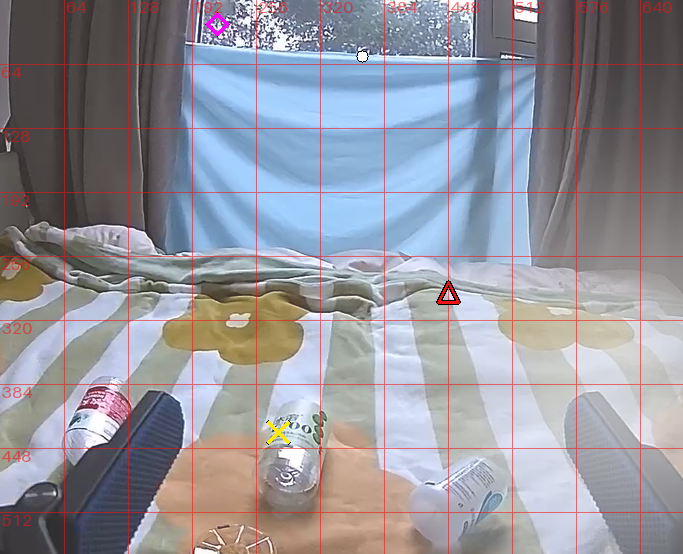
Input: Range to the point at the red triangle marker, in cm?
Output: around 84.4 centimeters
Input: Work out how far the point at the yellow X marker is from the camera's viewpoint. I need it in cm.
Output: around 43.8 centimeters
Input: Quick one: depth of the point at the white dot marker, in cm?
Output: around 121.1 centimeters
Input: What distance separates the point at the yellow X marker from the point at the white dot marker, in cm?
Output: around 111.1 centimeters
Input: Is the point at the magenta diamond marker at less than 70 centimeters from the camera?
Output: no
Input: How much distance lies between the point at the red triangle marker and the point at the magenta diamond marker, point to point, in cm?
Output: around 105.5 centimeters
